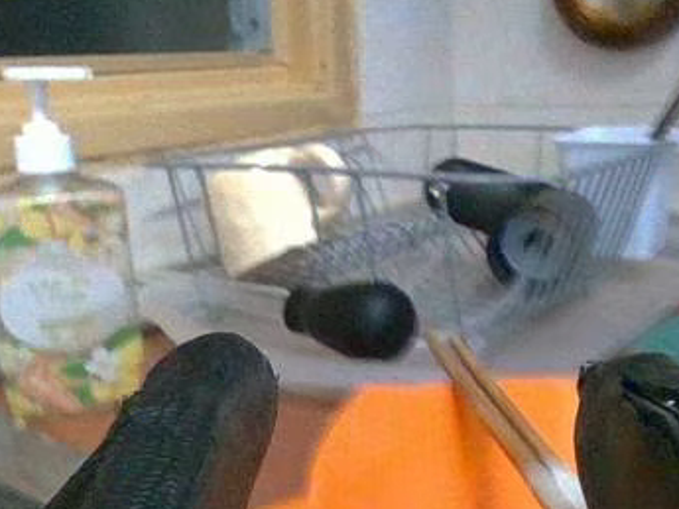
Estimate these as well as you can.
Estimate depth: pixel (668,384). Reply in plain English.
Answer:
Close to 84 mm.
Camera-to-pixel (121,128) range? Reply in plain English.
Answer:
About 579 mm.
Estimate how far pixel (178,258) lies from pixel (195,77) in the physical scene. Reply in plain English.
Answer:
Best guess: 167 mm.
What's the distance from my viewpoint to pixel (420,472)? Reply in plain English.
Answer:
Approximately 241 mm.
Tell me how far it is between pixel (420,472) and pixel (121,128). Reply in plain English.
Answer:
Best guess: 413 mm.
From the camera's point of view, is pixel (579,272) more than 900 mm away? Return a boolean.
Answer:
False
